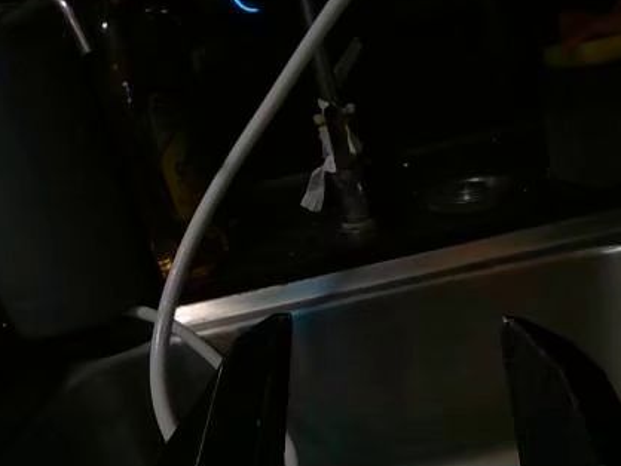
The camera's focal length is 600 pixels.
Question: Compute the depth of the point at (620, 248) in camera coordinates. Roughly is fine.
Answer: About 43cm

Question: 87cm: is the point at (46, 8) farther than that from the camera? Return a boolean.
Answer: False

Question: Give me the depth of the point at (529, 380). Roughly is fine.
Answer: About 9cm

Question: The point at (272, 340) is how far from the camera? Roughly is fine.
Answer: About 9cm

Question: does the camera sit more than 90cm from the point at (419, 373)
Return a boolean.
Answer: False

